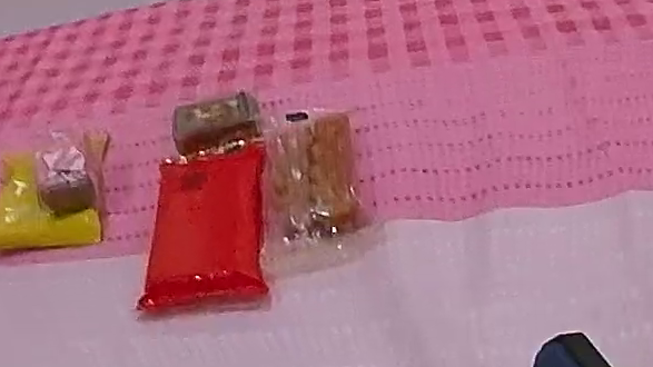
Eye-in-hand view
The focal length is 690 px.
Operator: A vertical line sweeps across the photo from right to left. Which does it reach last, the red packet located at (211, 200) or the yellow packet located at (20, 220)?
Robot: the yellow packet
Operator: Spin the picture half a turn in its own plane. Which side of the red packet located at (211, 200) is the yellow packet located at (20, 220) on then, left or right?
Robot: right
